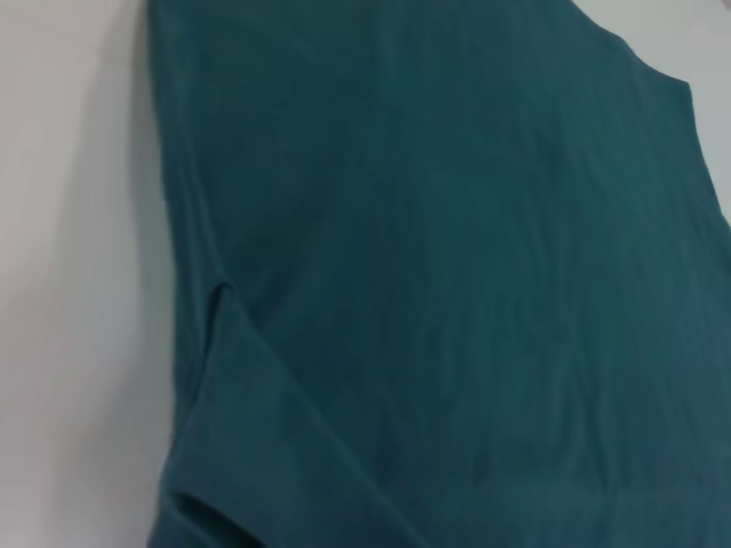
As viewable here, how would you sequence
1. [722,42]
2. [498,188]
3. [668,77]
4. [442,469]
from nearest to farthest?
[442,469], [498,188], [668,77], [722,42]

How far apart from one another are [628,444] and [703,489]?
0.212 feet

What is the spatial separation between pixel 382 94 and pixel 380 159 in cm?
4.8

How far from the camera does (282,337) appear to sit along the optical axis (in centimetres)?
26.6

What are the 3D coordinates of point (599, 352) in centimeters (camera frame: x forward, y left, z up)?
(40.0, -13.8, -4.2)

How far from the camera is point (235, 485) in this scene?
22.5 cm

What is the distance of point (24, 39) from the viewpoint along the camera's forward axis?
266 millimetres

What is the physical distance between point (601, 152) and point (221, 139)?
0.322 metres

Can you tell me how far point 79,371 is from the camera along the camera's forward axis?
0.224 m

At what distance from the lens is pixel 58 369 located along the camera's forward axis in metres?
0.220

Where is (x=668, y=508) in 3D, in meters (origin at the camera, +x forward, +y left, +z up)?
(0.373, -0.165, -0.122)

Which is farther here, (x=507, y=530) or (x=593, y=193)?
(x=593, y=193)

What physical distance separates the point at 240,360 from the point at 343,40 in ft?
0.707

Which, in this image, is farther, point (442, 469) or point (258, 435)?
point (442, 469)

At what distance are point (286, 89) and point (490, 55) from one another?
19.7 cm

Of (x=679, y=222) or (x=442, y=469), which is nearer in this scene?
(x=442, y=469)

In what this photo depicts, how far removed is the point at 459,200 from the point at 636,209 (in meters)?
0.194

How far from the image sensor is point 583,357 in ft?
1.272

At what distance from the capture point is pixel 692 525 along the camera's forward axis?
37.9 cm

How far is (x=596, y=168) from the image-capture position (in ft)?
1.640

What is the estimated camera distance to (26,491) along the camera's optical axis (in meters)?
0.200

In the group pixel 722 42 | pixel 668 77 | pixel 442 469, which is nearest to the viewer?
pixel 442 469

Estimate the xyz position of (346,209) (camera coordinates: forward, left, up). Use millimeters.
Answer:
(326, 5, 32)
